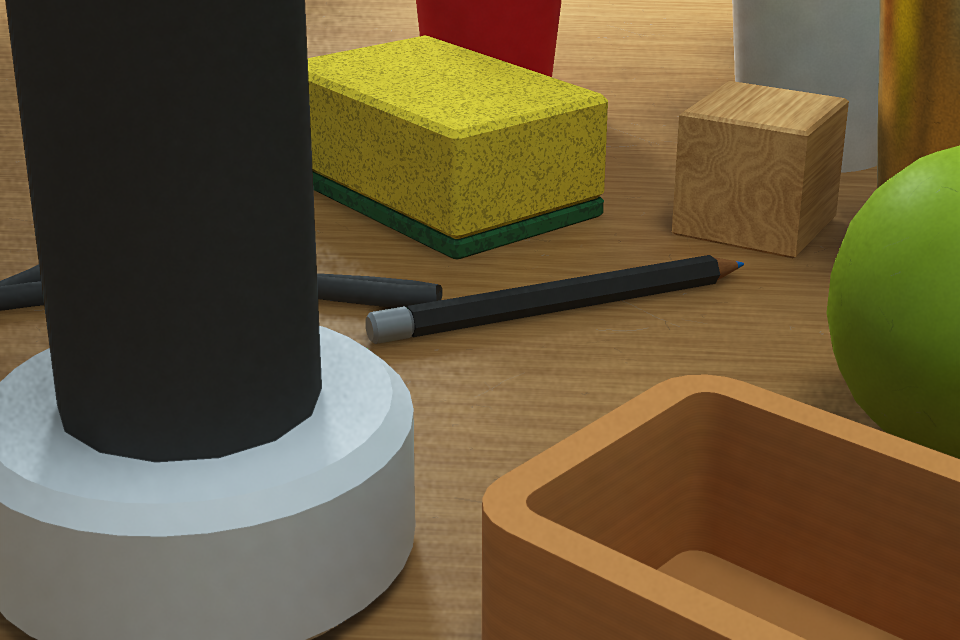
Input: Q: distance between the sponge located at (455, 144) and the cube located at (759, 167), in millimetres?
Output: About 89 mm
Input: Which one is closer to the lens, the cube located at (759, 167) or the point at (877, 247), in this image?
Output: The point at (877, 247)
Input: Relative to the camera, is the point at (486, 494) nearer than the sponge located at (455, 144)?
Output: Yes
